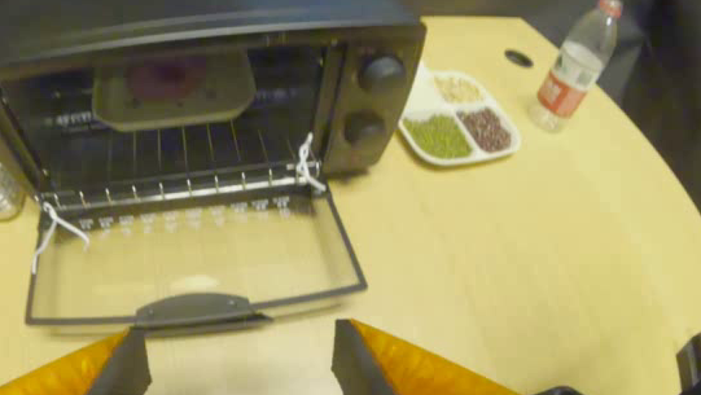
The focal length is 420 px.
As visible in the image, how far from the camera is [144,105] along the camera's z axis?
0.34 meters

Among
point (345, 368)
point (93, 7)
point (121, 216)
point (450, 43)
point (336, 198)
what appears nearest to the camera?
point (345, 368)

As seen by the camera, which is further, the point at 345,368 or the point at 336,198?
the point at 336,198

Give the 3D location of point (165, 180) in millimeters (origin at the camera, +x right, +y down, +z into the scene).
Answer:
(-158, -15, 331)

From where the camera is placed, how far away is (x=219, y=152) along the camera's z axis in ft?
1.30

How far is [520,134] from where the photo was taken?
0.52 meters

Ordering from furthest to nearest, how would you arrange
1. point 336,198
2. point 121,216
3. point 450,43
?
point 450,43 > point 336,198 > point 121,216

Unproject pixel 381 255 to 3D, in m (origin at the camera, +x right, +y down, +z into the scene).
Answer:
(0.030, 0.060, 0.379)

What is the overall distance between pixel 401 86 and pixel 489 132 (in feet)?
0.73

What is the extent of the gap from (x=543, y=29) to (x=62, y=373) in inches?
39.60

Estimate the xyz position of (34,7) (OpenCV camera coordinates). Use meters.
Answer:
(-0.250, -0.178, 0.232)

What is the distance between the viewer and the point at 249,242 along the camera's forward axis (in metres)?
0.36

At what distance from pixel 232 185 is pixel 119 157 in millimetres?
132

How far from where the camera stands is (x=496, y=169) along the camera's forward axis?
47.6 centimetres

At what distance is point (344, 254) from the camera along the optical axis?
1.144 ft

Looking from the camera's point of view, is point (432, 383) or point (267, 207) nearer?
point (432, 383)

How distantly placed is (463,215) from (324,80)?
0.22 m

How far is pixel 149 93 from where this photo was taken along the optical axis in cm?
34.7

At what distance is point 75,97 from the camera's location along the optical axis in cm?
35.3

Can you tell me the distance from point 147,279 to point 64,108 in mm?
227

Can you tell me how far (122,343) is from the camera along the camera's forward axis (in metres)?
0.12

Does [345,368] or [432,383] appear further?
[345,368]

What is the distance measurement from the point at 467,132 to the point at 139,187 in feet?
1.21
